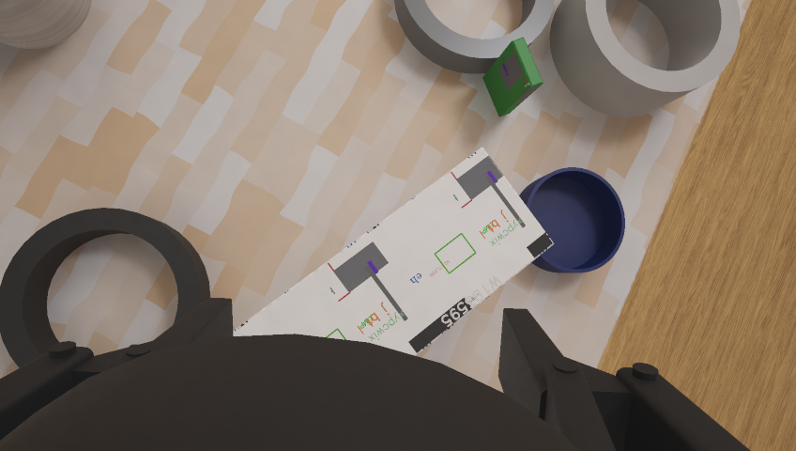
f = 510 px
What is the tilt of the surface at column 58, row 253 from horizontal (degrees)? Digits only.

90

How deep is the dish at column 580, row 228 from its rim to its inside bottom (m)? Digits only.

0.020

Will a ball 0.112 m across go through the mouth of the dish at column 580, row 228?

no

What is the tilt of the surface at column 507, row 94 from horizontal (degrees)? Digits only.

90

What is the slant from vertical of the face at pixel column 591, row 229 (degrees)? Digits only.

90

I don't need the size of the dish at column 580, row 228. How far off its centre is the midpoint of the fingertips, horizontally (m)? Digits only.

0.150

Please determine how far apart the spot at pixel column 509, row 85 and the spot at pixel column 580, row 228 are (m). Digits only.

0.104

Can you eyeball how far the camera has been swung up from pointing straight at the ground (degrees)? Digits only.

10

